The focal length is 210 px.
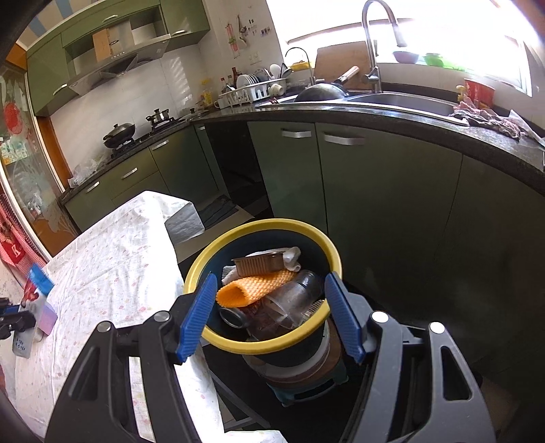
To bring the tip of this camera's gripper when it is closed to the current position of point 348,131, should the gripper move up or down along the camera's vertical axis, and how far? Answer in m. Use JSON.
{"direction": "up", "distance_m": 0.268}

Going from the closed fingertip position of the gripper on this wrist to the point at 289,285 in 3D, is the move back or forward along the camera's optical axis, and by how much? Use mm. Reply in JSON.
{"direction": "forward", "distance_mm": 166}

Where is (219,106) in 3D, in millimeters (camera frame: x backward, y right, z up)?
(-1470, -411, 946)

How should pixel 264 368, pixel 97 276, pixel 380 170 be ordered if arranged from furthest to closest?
pixel 380 170 → pixel 264 368 → pixel 97 276

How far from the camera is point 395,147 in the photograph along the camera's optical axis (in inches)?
14.86

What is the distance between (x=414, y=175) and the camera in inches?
14.64

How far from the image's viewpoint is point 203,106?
1825mm

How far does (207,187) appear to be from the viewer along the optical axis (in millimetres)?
1779

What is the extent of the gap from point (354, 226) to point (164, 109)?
204.3 centimetres

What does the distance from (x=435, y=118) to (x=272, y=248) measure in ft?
1.470

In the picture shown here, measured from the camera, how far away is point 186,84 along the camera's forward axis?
1683 millimetres

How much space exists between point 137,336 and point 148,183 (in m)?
1.704

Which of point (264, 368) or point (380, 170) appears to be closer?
point (264, 368)

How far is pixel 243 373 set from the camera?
71.3 centimetres

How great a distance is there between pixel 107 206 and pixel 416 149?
1.873 m

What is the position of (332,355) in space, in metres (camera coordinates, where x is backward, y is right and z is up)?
(-0.438, 0.158, -0.334)

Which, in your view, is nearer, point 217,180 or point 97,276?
point 97,276

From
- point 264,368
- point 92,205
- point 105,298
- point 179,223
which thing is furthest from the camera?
point 92,205

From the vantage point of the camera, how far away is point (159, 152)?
1.411 metres

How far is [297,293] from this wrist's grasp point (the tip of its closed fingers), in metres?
0.175

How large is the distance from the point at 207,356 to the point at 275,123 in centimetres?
102.2

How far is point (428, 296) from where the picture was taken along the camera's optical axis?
48.0 centimetres

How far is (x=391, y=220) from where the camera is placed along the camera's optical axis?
0.496 meters

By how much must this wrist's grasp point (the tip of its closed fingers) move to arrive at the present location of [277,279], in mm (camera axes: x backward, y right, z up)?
(-164, 9, -44)

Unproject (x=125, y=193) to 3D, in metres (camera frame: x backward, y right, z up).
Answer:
(-1.368, -1.145, 0.238)

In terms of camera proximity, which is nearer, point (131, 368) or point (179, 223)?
point (131, 368)

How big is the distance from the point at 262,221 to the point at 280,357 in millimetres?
263
